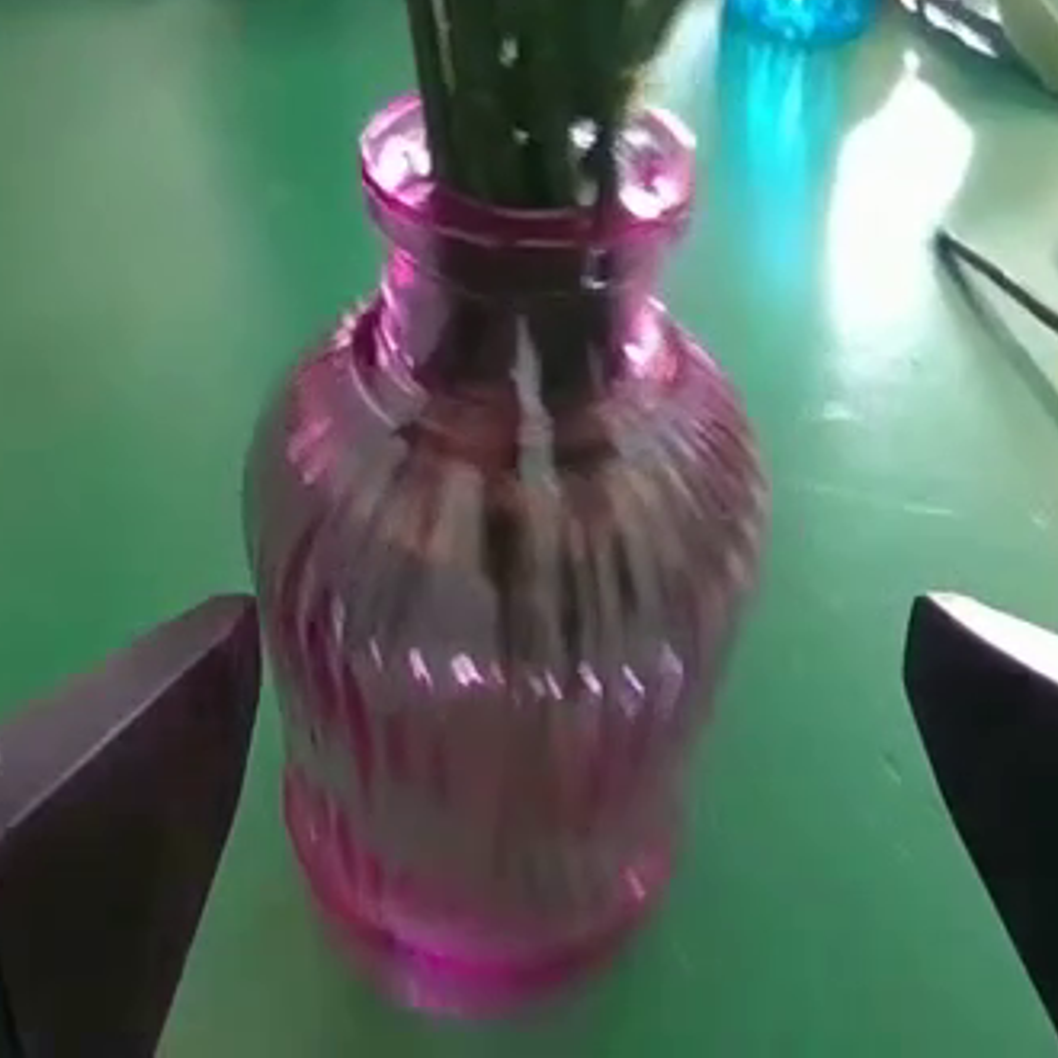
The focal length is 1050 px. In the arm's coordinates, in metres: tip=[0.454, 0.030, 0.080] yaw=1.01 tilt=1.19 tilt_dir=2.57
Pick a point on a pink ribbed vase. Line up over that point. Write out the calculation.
Pink ribbed vase: pixel (511, 658)
Spot straight below the gripper: (612, 654)
Gap right in the picture ≈ -0.011 m
Gap up in the picture ≈ -0.002 m
Picture right, in the arm's axes = (cos(yaw), sin(yaw)) = (cos(1.01), sin(1.01)) = (0.532, 0.847)
Picture up, in the arm's axes = (-sin(yaw), cos(yaw)) = (-0.847, 0.532)
Move = gap right × picture right + gap up × picture up = -0.011 × (0.532, 0.847) + (-0.002) × (-0.847, 0.532) = (-0.004, -0.010) m
Goal = tip + move = (0.454, 0.030) + (-0.004, -0.010) = (0.450, 0.020) m
Distance to move = √((-0.004)² + (-0.010)²) = 0.011 m
Lined up already (within 0.02 m)? 0.011 < 0.02, so yes
